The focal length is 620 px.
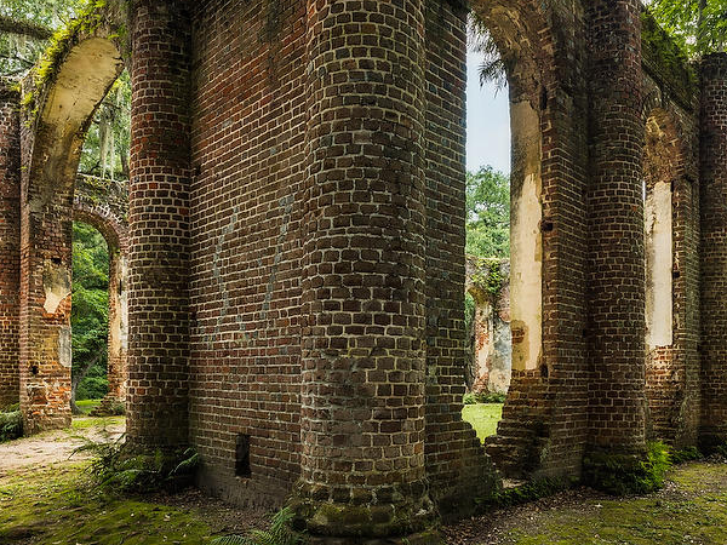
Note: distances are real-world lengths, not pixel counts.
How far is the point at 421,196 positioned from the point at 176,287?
3.90m

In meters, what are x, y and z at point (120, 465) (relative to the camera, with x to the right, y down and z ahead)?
(-2.81, 2.25, 7.54)

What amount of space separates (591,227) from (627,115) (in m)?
1.61

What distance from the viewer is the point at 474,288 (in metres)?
25.5

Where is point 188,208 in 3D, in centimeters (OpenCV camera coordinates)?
(-218, -81, 799)

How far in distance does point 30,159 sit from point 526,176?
10.7 m

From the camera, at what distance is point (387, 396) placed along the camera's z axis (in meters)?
4.80

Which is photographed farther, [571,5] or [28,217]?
[28,217]

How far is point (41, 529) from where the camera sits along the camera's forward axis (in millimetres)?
6306

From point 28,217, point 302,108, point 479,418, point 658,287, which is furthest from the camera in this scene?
point 479,418

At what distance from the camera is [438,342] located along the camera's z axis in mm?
5958

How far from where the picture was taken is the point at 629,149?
8.27m

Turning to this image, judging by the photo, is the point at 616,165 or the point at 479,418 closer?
the point at 616,165

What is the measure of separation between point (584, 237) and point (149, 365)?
586 cm

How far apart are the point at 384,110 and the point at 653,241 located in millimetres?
8774

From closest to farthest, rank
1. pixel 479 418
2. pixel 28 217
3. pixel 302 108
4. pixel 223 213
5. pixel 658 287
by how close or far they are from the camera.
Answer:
pixel 302 108
pixel 223 213
pixel 658 287
pixel 28 217
pixel 479 418

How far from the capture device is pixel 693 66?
12.0 meters

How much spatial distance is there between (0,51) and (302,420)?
1557 centimetres

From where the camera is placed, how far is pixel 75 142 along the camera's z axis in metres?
13.7

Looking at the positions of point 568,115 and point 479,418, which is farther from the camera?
point 479,418

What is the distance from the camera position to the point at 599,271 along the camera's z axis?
8.22 metres

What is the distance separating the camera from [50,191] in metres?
14.1

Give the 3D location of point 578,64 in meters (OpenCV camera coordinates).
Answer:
(3.00, -2.90, 8.36)
